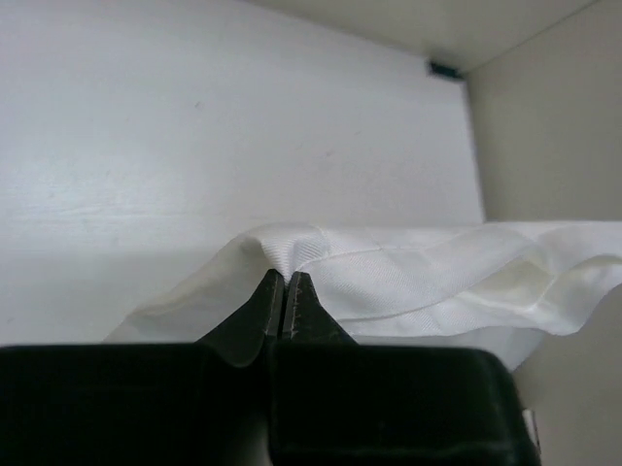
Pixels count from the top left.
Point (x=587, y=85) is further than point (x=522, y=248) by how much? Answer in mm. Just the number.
436
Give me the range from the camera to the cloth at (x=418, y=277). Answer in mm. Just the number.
208
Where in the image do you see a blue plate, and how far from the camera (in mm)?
blue plate not visible
